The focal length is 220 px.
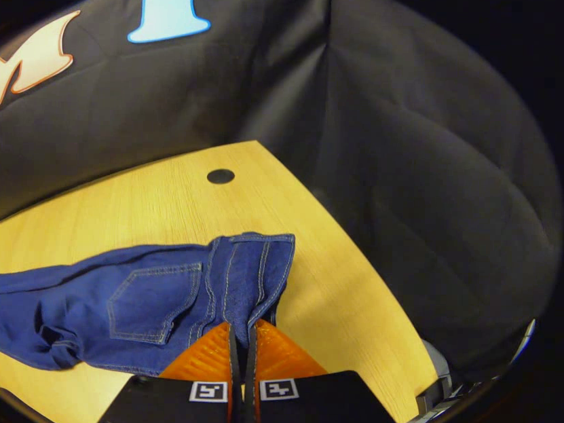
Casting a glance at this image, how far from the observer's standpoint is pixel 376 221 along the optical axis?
68.6 centimetres

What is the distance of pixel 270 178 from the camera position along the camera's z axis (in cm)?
43.3

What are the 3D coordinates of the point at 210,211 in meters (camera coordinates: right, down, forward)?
(-0.117, -0.001, 0.347)

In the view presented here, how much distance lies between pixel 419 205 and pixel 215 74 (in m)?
0.634

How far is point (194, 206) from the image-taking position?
35.3cm

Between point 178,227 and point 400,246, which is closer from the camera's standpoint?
point 178,227

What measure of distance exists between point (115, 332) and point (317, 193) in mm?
815

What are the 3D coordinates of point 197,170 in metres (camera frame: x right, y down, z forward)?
(-0.180, -0.106, 0.442)

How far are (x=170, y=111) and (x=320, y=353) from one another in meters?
0.558

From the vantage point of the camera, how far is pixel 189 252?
0.760ft

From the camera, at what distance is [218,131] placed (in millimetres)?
507

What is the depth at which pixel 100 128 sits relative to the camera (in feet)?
1.028

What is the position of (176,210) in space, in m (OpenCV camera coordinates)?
(-0.179, -0.005, 0.343)

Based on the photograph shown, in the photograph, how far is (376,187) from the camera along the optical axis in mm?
640

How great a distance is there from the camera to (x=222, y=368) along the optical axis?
0.071m

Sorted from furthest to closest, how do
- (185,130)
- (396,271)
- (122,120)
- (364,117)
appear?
(396,271) > (364,117) > (185,130) > (122,120)

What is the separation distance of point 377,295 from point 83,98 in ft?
2.151

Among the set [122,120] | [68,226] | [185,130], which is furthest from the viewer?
[185,130]

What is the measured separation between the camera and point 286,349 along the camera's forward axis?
0.093m

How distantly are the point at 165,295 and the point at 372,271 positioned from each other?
0.265 m

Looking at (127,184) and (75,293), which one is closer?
(75,293)

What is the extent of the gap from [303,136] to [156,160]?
0.461 meters

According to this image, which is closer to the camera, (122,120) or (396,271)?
(122,120)
